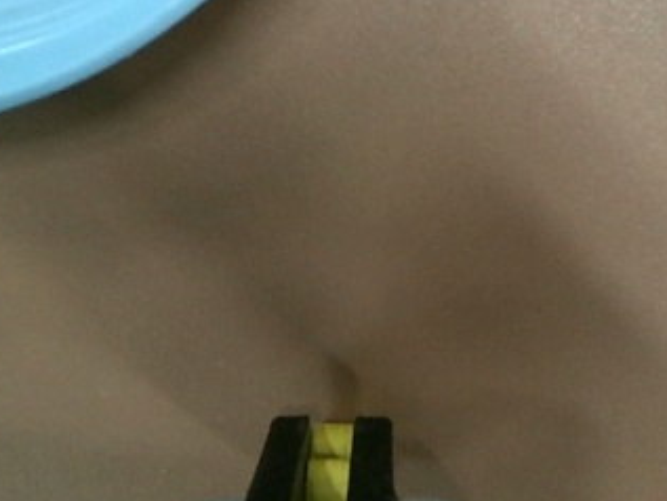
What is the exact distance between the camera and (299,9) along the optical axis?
0.15 meters

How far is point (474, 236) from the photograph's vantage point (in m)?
0.16

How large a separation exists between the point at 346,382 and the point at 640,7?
0.301 feet

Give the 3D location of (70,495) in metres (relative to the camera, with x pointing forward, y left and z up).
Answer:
(0.185, 0.056, -0.052)

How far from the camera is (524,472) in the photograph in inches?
6.60

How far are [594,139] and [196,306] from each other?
85mm

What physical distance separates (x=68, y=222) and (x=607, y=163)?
0.350 ft

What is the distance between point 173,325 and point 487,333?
63 mm

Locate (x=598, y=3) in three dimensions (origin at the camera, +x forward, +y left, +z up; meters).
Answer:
(0.141, -0.048, 0.045)

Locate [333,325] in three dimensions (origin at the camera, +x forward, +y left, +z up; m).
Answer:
(0.166, 0.000, -0.014)

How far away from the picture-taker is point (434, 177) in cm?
15.4

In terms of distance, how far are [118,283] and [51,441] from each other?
40mm

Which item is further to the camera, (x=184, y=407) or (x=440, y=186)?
(x=184, y=407)

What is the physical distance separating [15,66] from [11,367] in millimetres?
70

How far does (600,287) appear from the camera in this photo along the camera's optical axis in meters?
0.15

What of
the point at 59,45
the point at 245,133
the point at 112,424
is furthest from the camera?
the point at 112,424

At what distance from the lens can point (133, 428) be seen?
7.02 inches

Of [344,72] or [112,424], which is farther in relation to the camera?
[112,424]

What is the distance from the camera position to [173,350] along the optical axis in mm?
172

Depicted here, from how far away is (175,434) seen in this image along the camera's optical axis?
0.18m

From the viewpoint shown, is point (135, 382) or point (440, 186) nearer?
point (440, 186)

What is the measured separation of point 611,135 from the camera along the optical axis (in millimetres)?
147

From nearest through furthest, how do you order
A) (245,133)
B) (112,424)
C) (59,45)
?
1. (59,45)
2. (245,133)
3. (112,424)
